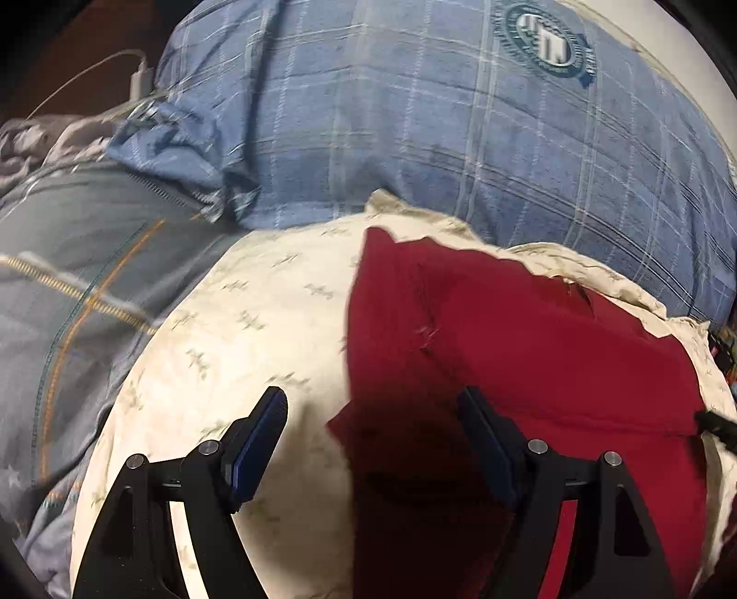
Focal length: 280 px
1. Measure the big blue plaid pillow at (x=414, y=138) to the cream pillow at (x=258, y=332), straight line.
~235 millimeters
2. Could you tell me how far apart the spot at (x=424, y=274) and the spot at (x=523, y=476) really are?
~151 millimeters
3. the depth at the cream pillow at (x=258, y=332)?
~167 millimeters
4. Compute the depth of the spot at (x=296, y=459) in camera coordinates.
~119 millimeters
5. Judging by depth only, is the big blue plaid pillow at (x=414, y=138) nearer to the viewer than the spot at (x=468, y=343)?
no
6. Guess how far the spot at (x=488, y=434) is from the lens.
~82 millimeters
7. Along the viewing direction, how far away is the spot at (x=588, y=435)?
~132 millimeters
